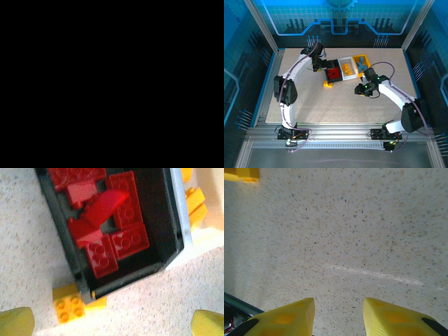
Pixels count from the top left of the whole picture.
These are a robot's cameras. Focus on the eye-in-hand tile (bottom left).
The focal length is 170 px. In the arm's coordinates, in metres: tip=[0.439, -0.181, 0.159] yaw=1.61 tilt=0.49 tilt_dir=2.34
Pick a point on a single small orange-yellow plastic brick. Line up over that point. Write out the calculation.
Single small orange-yellow plastic brick: pixel (69, 304)
Going straight down, the gripper lands at: (85, 282)
Error right in the picture ≈ -0.010 m
Error up in the picture ≈ -0.038 m
Picture right, in the arm's axes = (cos(yaw), sin(yaw)) = (cos(1.61), sin(1.61)) = (-0.039, 0.999)
Picture up, in the arm's axes = (-sin(yaw), cos(yaw)) = (-0.999, -0.039)
Move = error right × picture right + error up × picture up = -0.010 × (-0.039, 0.999) + (-0.038) × (-0.999, -0.039) = (0.038, -0.009) m
New position = tip + move = (0.439, -0.181) + (0.038, -0.009) = (0.477, -0.190) m
Length of the move = √(0.038² + (-0.009)²) = 0.039 m
Lined up to begin with (within 0.02 m)? 0.039 ≥ 0.02, so no
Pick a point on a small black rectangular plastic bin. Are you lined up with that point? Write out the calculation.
Small black rectangular plastic bin: pixel (69, 246)
Going straight down, the gripper lands at: (85, 282)
Error right in the picture ≈ -0.013 m
Error up in the picture ≈ 0.034 m
Picture right, in the arm's axes = (cos(yaw), sin(yaw)) = (cos(1.61), sin(1.61)) = (-0.039, 0.999)
Picture up, in the arm's axes = (-sin(yaw), cos(yaw)) = (-0.999, -0.039)
Move = error right × picture right + error up × picture up = -0.013 × (-0.039, 0.999) + 0.034 × (-0.999, -0.039) = (-0.033, -0.014) m
New position = tip + move = (0.439, -0.181) + (-0.033, -0.014) = (0.406, -0.195) m
Length of the move = √((-0.033)² + (-0.014)²) = 0.036 m
Lined up (within 0.02 m)? 0.036 ≥ 0.02, so no
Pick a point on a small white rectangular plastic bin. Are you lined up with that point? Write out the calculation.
Small white rectangular plastic bin: pixel (181, 207)
Going straight down, the gripper lands at: (85, 282)
Error right in the picture ≈ 0.100 m
Error up in the picture ≈ 0.069 m
Picture right, in the arm's axes = (cos(yaw), sin(yaw)) = (cos(1.61), sin(1.61)) = (-0.039, 0.999)
Picture up, in the arm's axes = (-sin(yaw), cos(yaw)) = (-0.999, -0.039)
Move = error right × picture right + error up × picture up = 0.100 × (-0.039, 0.999) + 0.069 × (-0.999, -0.039) = (-0.073, 0.097) m
New position = tip + move = (0.439, -0.181) + (-0.073, 0.097) = (0.366, -0.084) m
Length of the move = √((-0.073)² + 0.097²) = 0.121 m
Lined up (within 0.02 m)? 0.121 ≥ 0.02, so no
